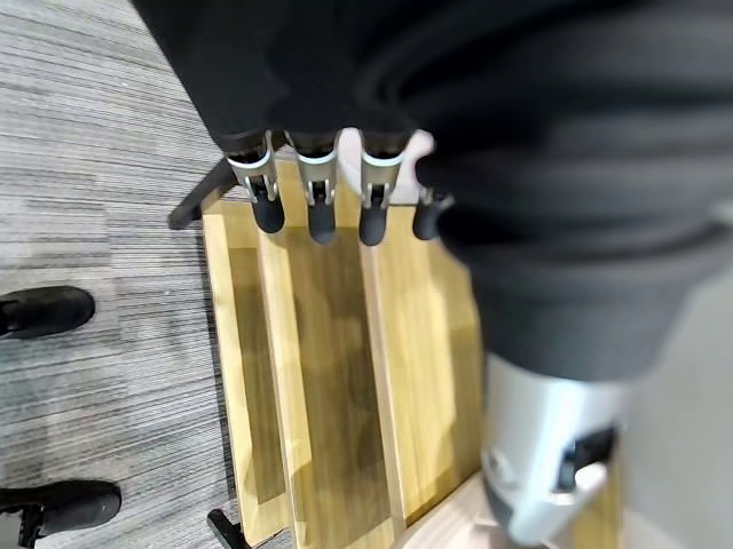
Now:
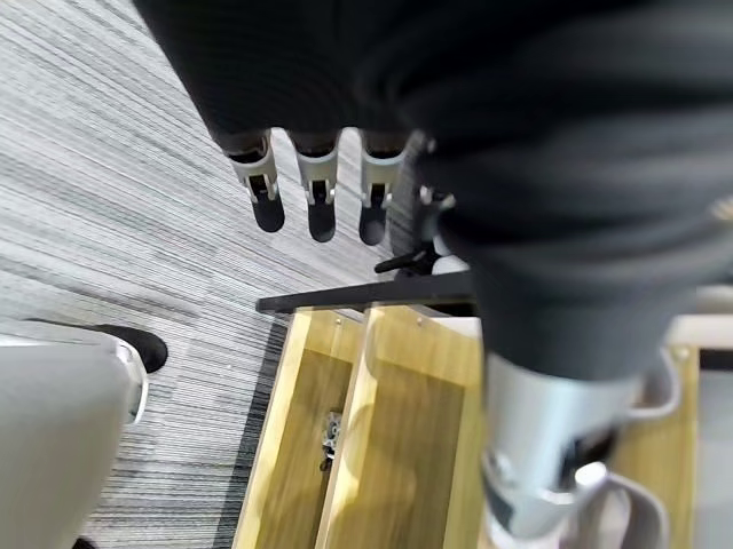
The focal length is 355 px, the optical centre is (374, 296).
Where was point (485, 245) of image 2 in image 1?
on the gripper
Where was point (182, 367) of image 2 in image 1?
[118, 308]
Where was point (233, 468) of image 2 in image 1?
[213, 378]
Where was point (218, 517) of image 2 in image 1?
[217, 420]
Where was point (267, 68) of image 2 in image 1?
on the gripper
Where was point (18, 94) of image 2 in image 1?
out of view
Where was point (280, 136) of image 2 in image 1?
[110, 21]
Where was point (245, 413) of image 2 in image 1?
[205, 329]
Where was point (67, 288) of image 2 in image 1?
out of view
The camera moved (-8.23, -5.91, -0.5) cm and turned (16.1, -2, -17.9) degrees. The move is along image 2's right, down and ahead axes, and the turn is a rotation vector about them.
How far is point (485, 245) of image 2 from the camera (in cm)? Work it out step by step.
Same point in image 1: it moves with the camera, so can't triangulate
Depth by eye ≈ 6.0 cm
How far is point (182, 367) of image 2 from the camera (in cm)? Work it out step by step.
Same point in image 1: (118, 308)
Lens distortion: small
Without the rotation = (118, 308) rotated by (-16.1, 2, 17.9) degrees = (125, 329)
Disparity in x = 125 - 182 = -57 px
Pixels from centre = 125 - 374 = -249 px
Depth = (focal length · move right - pixels from centre · move ahead) / disparity = (355 · (-8.23) - (-249) · (-0.5)) / (-57) = (-2921.65 - 124.5) / (-57) = -3046.15 / (-57) = 53.4 cm
